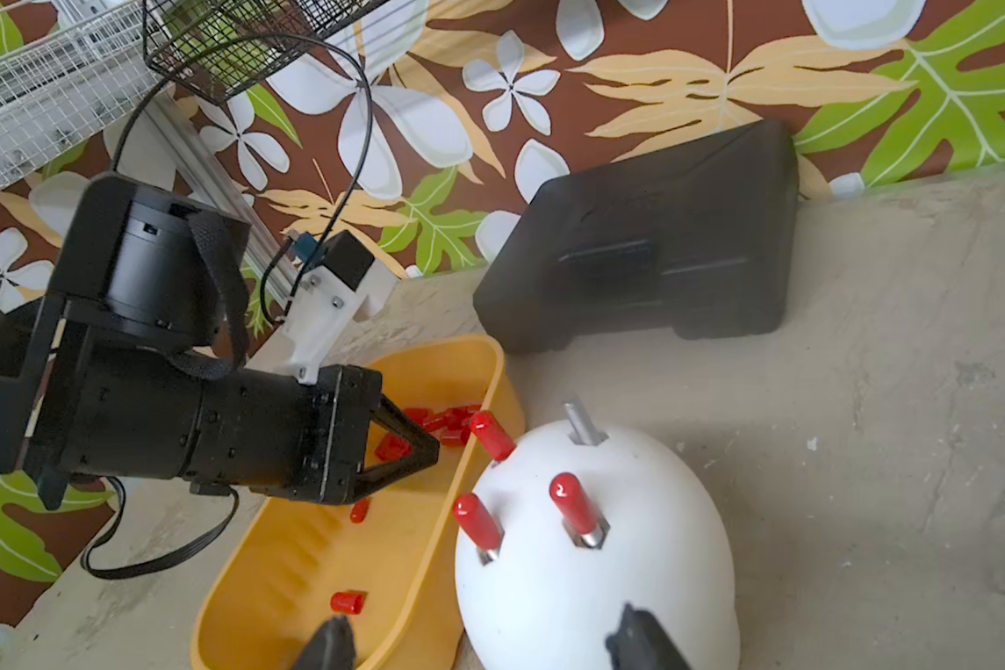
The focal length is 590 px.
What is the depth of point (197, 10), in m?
0.62
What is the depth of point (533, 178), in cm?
62.6
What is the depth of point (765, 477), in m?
0.32
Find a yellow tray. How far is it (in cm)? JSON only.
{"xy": [305, 553], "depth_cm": 42.3}
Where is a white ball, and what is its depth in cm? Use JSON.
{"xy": [546, 601], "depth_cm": 20.7}
